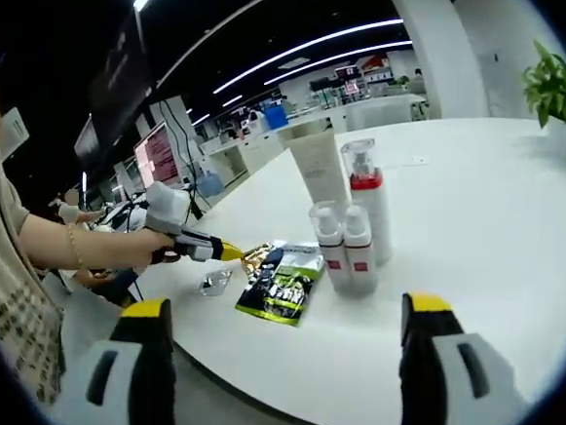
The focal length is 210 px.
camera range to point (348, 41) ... 3.897 metres
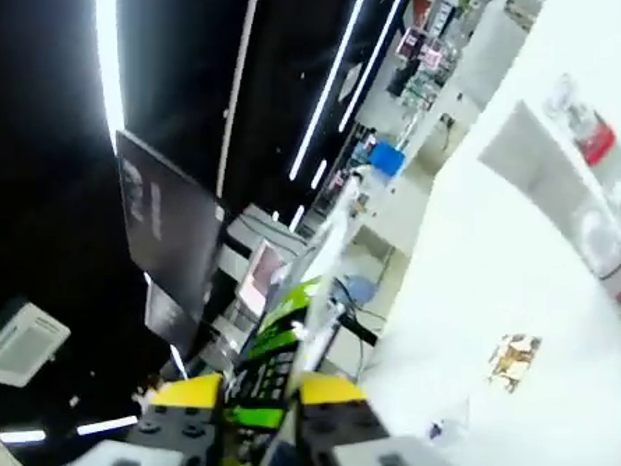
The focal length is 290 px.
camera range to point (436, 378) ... 0.351 metres
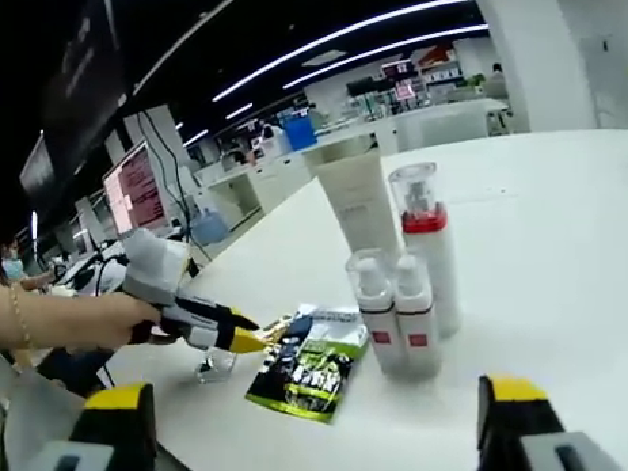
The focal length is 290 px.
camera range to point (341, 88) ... 5.563 metres
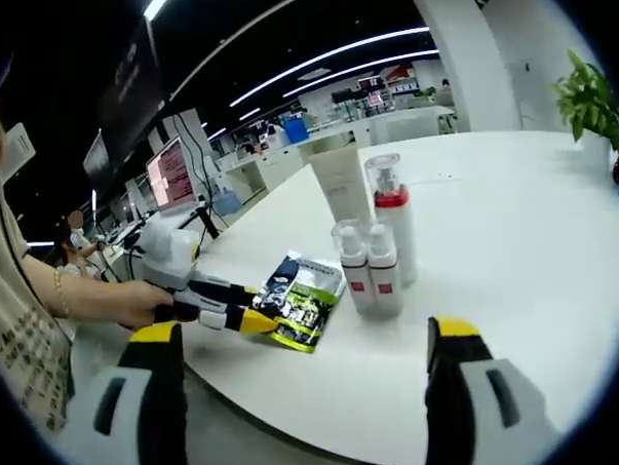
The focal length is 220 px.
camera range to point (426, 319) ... 0.205 metres
